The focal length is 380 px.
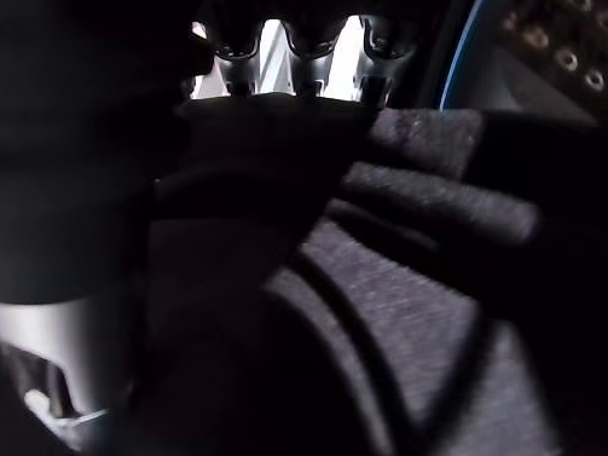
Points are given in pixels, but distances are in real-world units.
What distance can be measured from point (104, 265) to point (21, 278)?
1.2 centimetres

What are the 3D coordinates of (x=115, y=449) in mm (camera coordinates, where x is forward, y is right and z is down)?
(73, -39, 46)

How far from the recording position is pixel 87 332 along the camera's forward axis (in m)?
0.062

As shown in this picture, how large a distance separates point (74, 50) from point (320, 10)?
64 millimetres

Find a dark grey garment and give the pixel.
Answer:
(421, 296)

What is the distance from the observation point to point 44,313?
0.057m

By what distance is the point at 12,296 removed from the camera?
55 millimetres

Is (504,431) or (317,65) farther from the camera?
(317,65)

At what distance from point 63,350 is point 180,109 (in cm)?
8.6

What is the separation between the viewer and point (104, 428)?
72mm

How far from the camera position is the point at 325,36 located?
0.116m

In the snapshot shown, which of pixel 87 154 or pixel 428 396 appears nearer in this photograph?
pixel 87 154

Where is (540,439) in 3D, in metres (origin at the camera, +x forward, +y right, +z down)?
(0.074, 0.043, 0.039)

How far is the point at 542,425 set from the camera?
0.247 feet

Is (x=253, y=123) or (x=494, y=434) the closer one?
(x=494, y=434)

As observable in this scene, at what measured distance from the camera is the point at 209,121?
12.5 cm

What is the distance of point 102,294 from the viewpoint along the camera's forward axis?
6.0 centimetres
